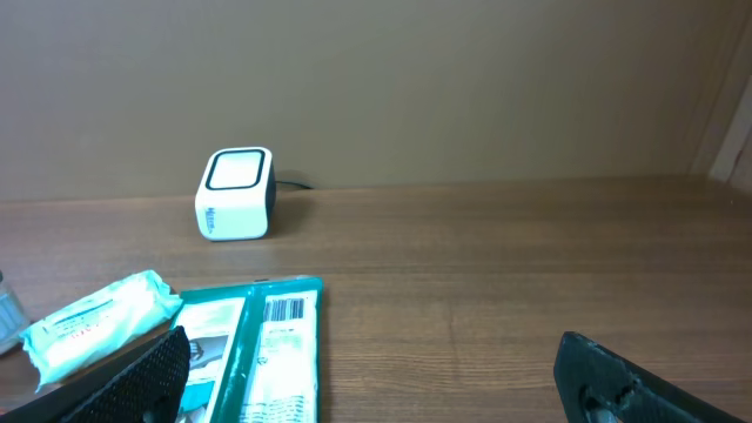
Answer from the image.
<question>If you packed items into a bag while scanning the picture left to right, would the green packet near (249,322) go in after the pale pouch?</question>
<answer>yes</answer>
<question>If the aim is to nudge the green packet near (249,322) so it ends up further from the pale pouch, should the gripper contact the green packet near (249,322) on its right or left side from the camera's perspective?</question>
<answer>left</answer>
